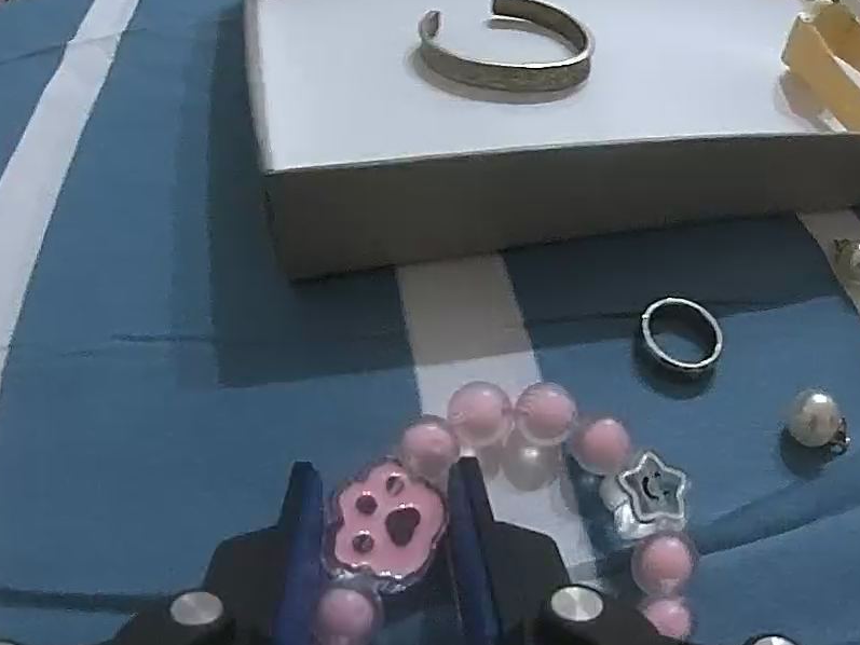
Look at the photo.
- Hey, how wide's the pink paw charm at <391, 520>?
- 2.0 cm
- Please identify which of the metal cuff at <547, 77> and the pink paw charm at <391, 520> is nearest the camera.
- the pink paw charm
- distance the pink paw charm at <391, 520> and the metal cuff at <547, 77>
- 16.4 cm
